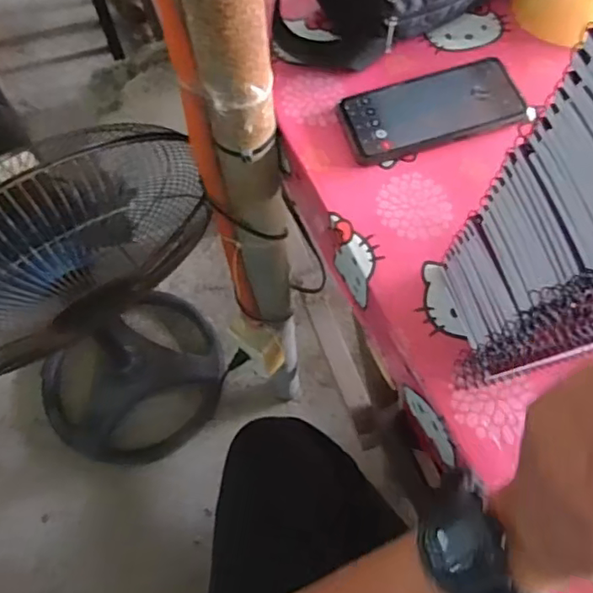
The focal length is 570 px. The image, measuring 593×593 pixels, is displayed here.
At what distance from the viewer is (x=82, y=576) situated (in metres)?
1.157

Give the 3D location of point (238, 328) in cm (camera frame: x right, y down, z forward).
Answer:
(-8.8, 4.9, 87.1)

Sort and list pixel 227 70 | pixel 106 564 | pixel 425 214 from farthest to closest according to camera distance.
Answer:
pixel 106 564 → pixel 425 214 → pixel 227 70

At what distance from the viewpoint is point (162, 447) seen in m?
1.241

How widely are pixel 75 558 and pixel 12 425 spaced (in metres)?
0.314

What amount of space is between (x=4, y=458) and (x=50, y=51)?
1.198m

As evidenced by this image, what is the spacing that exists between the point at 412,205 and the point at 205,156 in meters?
0.202

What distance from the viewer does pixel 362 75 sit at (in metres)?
0.545

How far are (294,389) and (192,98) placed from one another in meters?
0.868

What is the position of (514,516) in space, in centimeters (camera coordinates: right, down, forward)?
(9.9, 10.0, 26.2)

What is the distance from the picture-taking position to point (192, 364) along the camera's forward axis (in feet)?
4.008

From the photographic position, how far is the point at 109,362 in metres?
1.236

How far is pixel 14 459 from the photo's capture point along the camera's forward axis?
48.66 inches

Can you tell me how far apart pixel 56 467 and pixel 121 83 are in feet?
2.654

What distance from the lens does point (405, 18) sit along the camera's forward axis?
517 millimetres

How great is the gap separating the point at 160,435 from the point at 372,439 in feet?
1.587

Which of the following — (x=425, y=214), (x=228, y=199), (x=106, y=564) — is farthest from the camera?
(x=106, y=564)

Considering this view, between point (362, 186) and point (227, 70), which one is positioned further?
point (362, 186)

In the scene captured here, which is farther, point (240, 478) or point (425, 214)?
point (240, 478)

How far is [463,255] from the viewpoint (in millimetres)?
416

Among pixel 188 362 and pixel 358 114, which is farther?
pixel 188 362

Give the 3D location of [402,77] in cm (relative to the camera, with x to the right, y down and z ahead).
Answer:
(10.1, -20.8, 54.6)

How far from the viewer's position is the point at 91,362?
1240 millimetres
